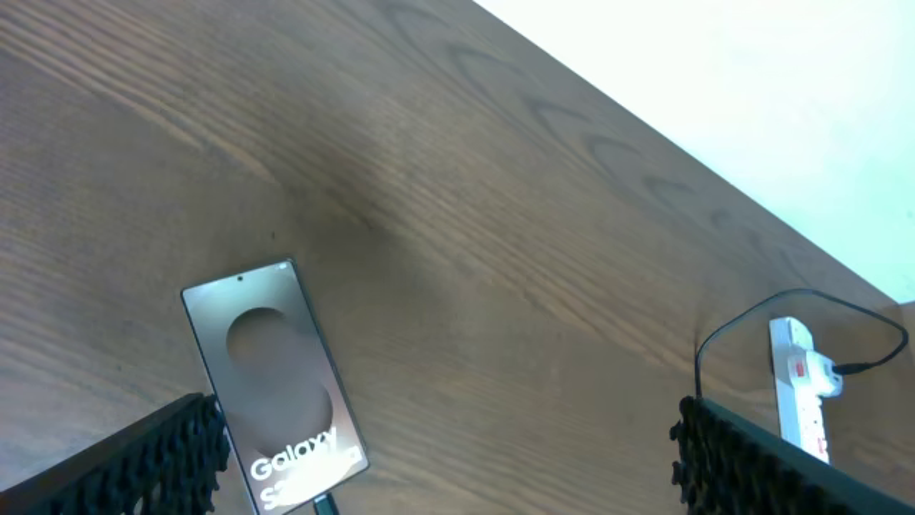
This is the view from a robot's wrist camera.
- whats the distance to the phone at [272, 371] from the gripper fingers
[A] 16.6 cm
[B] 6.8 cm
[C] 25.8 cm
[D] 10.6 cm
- [C] 25.8 cm
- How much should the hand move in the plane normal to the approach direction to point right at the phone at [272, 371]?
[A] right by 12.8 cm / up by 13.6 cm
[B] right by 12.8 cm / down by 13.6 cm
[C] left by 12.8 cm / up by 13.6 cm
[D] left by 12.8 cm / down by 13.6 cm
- [D] left by 12.8 cm / down by 13.6 cm
